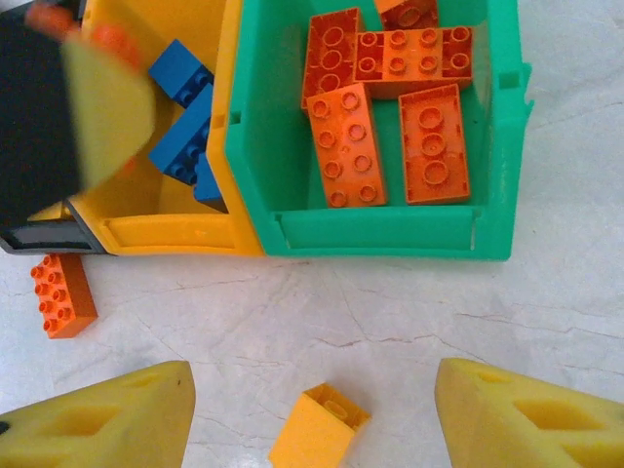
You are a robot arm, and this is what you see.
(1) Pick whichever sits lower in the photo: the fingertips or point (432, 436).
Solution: point (432, 436)
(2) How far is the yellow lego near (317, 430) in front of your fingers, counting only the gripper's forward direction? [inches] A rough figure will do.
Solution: 2 in
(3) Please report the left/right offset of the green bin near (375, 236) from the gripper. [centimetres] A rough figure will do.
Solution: 3 cm right
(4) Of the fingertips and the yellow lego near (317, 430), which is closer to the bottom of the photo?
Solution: the yellow lego near (317, 430)
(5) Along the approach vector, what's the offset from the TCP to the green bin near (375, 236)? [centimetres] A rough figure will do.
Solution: 10 cm
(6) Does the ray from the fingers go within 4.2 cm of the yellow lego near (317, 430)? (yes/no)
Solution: no
